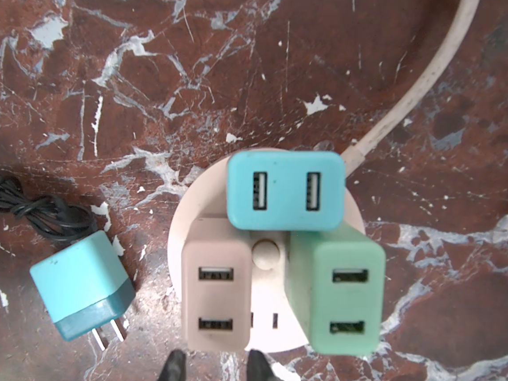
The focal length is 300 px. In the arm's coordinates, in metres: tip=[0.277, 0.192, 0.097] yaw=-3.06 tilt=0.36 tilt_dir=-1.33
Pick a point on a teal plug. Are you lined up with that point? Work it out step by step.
Teal plug: pixel (86, 289)
Spot straight below the gripper: (218, 334)
Gap right in the image ≈ -0.074 m
Gap up in the image ≈ -0.005 m, ignoring height (the point only appears above the landing spot because of the viewpoint)
Image right, in the arm's axes = (cos(yaw), sin(yaw)) = (cos(-3.06), sin(-3.06)) = (-0.997, -0.082)
Image up, in the arm's axes = (-sin(yaw), cos(yaw)) = (0.082, -0.997)
Move = gap right · image right + gap up · image up = -0.074 · (-0.997, -0.082) + (-0.005) · (0.082, -0.997) = (0.073, 0.011) m
Target = tip + move = (0.277, 0.192) + (0.073, 0.011) = (0.350, 0.203) m
Distance to move = √(0.073² + 0.011²) = 0.074 m
Lined up (within 0.02 m)? 0.074 ≥ 0.02, so no
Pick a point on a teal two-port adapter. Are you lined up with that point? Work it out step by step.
Teal two-port adapter: pixel (284, 187)
Spot straight below the gripper: (218, 334)
Gap right in the image ≈ 0.022 m
Gap up in the image ≈ 0.051 m
Image right, in the arm's axes = (cos(yaw), sin(yaw)) = (cos(-3.06), sin(-3.06)) = (-0.997, -0.082)
Image up, in the arm's axes = (-sin(yaw), cos(yaw)) = (0.082, -0.997)
Move = gap right · image right + gap up · image up = 0.022 · (-0.997, -0.082) + 0.051 · (0.082, -0.997) = (-0.018, -0.053) m
Target = tip + move = (0.277, 0.192) + (-0.018, -0.053) = (0.259, 0.139) m
Distance to move = √((-0.018)² + (-0.053)²) = 0.056 m
Lined up (within 0.02 m)? 0.056 ≥ 0.02, so no
